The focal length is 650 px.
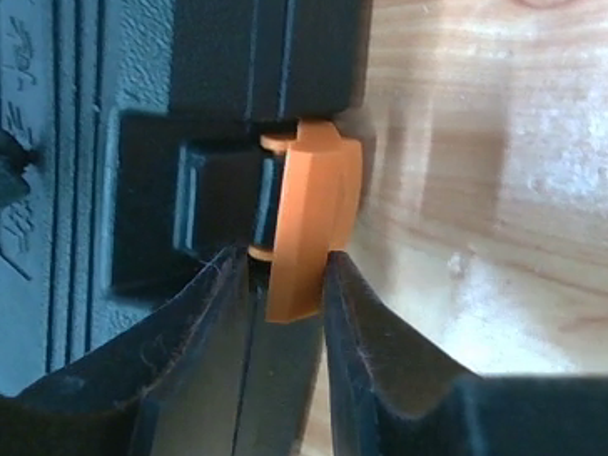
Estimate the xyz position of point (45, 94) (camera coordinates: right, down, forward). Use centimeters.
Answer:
(-6.5, -3.4, 16.2)

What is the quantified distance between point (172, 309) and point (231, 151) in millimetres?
49

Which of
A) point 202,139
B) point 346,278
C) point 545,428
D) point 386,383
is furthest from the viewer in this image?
point 202,139

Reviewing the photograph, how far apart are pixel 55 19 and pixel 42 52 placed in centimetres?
1.1

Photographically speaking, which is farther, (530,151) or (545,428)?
(530,151)

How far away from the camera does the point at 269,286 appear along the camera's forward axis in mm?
149

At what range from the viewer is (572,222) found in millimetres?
135

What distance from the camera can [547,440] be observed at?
0.033m

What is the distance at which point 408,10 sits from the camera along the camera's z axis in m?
0.157

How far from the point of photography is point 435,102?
0.155 meters

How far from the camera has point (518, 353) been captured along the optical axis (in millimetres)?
149

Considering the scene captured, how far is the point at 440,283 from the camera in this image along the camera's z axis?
6.37 inches

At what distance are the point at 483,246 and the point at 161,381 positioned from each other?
9.5 centimetres

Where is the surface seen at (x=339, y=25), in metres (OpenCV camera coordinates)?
(0.009, -0.049, 0.154)

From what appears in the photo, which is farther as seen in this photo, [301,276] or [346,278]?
[301,276]

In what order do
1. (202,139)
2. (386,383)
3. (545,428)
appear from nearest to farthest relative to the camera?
(545,428) < (386,383) < (202,139)

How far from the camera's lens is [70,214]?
0.528ft

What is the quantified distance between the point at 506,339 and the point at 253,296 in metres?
0.059

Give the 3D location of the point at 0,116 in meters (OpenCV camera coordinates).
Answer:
(-0.087, -0.032, 0.185)

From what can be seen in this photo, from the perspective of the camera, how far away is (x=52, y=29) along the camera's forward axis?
0.154 m

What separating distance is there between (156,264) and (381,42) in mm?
79

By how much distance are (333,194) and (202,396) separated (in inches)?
2.35

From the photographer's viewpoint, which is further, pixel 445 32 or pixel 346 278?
pixel 445 32
